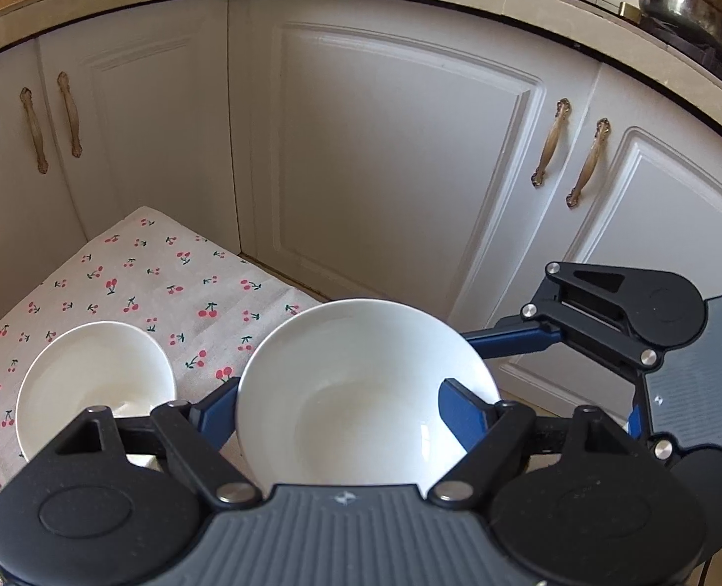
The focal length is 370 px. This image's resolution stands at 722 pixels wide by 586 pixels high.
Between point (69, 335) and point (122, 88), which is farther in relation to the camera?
point (122, 88)

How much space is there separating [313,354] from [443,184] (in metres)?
0.483

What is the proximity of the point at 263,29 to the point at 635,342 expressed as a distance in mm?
707

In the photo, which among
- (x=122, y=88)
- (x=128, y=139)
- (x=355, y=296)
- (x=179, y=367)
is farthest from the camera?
(x=355, y=296)

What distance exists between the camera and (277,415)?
5.92 inches

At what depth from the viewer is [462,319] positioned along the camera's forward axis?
730 millimetres

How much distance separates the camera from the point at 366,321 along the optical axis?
0.587ft

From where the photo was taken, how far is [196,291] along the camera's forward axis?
11.35 inches

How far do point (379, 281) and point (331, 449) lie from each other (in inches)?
25.39

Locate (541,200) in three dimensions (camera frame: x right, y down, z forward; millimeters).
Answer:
(272, -139, 499)

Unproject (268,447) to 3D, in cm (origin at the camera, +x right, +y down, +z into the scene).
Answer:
(-3.7, 6.2, 13.7)

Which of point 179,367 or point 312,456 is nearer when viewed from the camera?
point 312,456

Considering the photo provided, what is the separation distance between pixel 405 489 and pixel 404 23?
22.30 inches

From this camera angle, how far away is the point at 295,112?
0.627 meters

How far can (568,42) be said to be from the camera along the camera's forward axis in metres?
0.331

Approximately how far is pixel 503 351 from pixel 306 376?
0.094 metres

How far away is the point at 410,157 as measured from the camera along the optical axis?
0.576 metres

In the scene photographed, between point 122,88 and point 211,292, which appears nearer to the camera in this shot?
point 211,292

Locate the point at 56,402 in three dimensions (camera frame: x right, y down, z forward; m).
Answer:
(-0.195, 0.070, 0.171)

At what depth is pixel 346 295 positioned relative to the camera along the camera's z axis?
87.9 centimetres

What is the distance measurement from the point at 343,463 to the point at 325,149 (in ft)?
1.994

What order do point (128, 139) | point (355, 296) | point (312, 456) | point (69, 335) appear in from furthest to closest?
1. point (355, 296)
2. point (128, 139)
3. point (69, 335)
4. point (312, 456)

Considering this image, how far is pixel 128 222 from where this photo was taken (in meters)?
0.333
